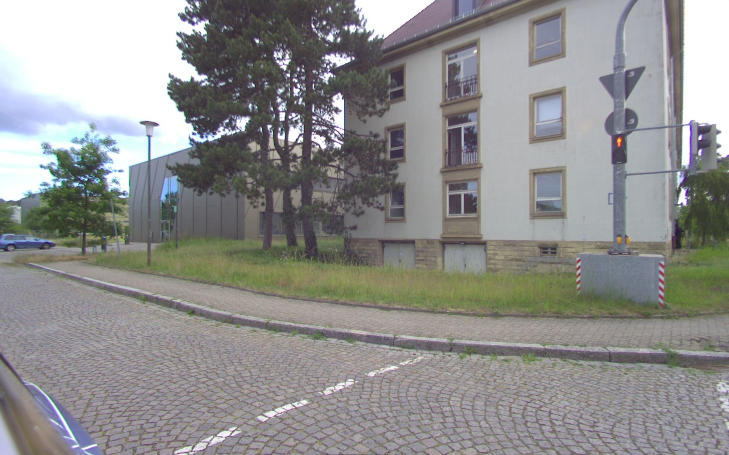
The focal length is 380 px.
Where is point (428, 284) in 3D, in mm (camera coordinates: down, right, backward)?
(1177, 1458, -7886)

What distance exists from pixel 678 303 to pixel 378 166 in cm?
1385

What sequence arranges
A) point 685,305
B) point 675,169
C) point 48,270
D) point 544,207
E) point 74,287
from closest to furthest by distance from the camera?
point 685,305
point 675,169
point 74,287
point 48,270
point 544,207

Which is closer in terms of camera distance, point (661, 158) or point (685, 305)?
point (685, 305)

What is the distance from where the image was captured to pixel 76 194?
2142cm

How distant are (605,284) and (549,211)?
10.7 m

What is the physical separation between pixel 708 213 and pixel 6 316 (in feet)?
126

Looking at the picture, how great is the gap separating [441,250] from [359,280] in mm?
12889

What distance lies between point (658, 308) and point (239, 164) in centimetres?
1460

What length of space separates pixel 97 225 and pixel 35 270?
4.90 m

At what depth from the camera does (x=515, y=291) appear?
750cm

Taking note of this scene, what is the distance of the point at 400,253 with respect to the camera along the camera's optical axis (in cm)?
2271

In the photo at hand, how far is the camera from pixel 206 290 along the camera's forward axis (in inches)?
370

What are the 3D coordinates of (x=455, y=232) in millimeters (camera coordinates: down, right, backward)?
(347, 5101, -19973)

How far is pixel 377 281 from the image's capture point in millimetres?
8554

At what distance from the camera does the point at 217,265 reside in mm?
13669

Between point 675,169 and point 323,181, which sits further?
point 323,181

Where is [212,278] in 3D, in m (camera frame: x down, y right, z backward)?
(1.45, -4.17, -10.78)

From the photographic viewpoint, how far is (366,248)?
23855 mm

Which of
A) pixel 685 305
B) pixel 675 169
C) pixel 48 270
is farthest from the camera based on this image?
pixel 48 270

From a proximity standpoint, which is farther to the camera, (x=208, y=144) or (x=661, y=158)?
(x=208, y=144)

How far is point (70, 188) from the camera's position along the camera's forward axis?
69.3ft

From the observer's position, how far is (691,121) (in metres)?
7.18
